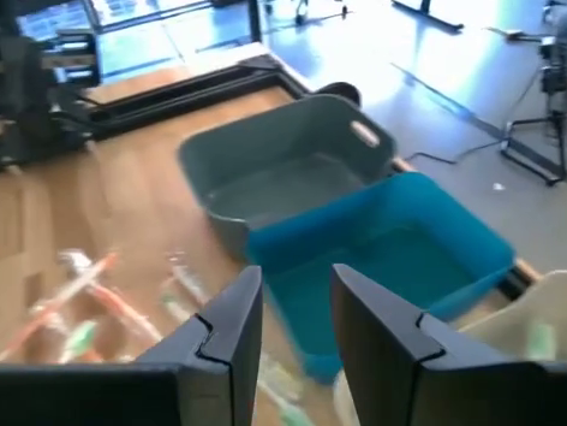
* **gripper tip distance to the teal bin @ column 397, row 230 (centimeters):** 31.3
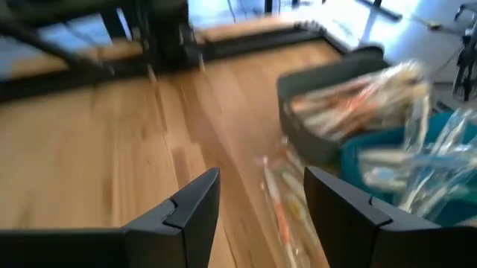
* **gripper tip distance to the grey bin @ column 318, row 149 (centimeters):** 22.5
